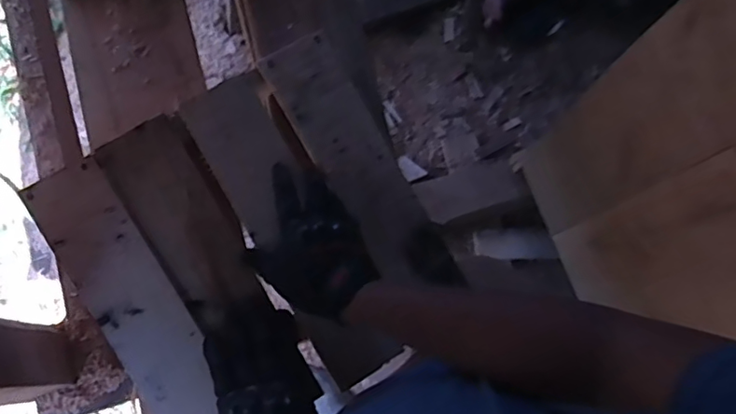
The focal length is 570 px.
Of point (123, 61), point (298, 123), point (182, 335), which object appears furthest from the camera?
point (123, 61)

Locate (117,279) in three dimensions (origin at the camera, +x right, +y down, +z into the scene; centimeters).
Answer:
(-27.9, 8.0, 60.4)

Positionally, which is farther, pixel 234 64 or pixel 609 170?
pixel 234 64

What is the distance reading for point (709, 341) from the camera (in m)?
0.402

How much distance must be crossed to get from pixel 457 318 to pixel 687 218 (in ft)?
1.967

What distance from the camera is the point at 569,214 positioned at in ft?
4.113

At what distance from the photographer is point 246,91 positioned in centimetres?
66.5

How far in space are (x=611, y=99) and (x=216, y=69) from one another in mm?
963

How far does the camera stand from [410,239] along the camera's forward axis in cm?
69.7

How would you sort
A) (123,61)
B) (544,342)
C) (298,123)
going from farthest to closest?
1. (123,61)
2. (298,123)
3. (544,342)

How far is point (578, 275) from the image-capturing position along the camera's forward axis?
4.188 feet

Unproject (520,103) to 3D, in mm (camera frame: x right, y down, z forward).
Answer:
(413, -281, 1622)

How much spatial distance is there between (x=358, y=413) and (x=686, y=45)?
0.695 m

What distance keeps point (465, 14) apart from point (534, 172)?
526mm

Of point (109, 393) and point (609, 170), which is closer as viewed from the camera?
point (109, 393)

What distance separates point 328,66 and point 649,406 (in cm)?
52.6

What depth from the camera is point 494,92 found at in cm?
157.0

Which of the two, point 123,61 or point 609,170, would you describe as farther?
point 609,170

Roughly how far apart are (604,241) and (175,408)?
87.8cm

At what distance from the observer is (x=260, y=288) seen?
653 millimetres

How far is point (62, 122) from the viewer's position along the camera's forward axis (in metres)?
0.761

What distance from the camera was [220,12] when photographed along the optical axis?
62.77 inches

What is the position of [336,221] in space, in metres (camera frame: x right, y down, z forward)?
(-0.036, 0.016, 0.618)
